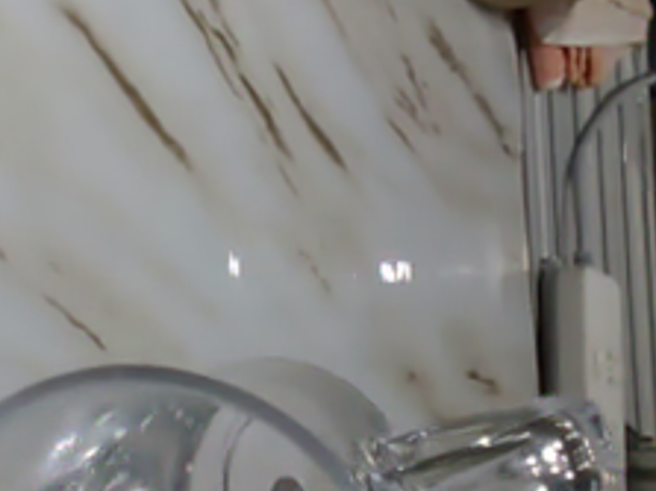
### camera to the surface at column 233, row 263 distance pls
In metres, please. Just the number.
0.558

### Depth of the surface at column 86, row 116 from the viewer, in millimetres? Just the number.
485

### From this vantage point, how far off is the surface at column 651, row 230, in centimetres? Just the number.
104.6

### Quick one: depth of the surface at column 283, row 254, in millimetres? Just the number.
593

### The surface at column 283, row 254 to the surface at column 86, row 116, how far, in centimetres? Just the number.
13.8

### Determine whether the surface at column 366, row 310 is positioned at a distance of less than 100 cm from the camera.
yes

